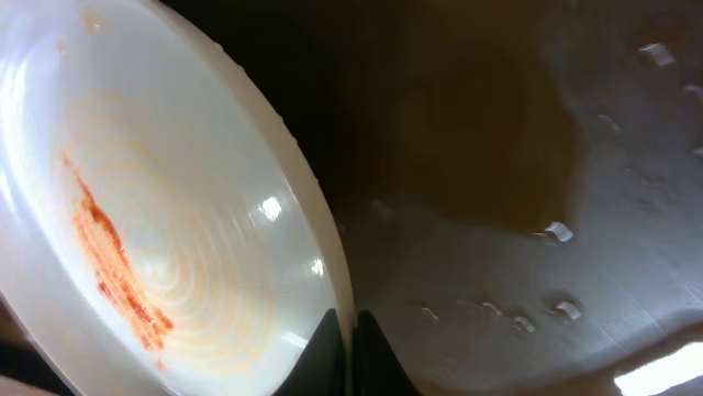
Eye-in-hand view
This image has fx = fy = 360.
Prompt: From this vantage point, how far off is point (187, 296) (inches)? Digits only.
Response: 5.6

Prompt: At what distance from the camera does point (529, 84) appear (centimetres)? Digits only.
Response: 10.1

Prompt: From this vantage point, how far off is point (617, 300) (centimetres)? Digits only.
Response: 10.9

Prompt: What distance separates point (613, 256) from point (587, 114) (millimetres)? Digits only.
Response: 43

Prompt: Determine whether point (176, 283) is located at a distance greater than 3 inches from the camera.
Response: Yep.

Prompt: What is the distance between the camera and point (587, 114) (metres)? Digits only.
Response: 0.098

